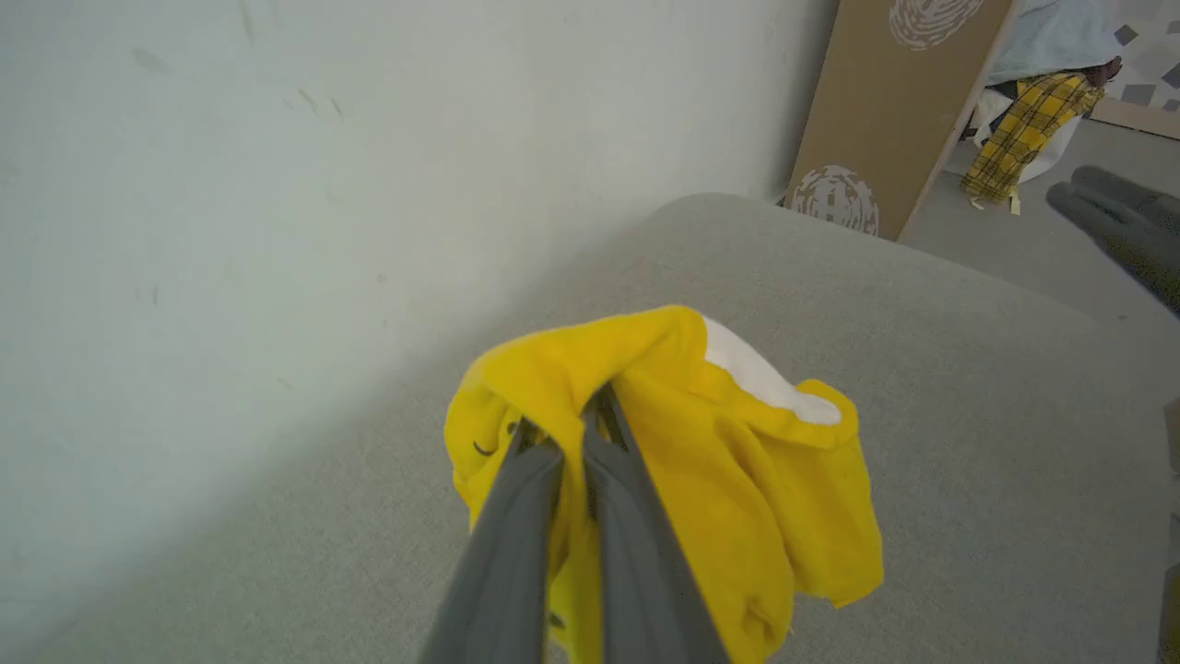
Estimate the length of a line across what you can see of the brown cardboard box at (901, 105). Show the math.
Actual span ~ 24.7 cm
Edges: (819, 82), (963, 123)
Span in the image = sqrt((963 - 819)**2 + (123 - 82)**2) = 150 px
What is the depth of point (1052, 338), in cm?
37.6
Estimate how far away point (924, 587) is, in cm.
25.6
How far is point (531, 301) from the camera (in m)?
0.475
